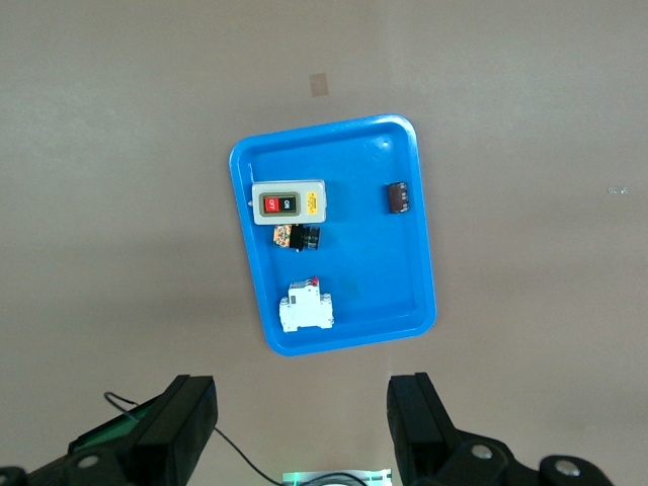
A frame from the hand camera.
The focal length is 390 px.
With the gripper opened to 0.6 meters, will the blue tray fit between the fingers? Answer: Yes.
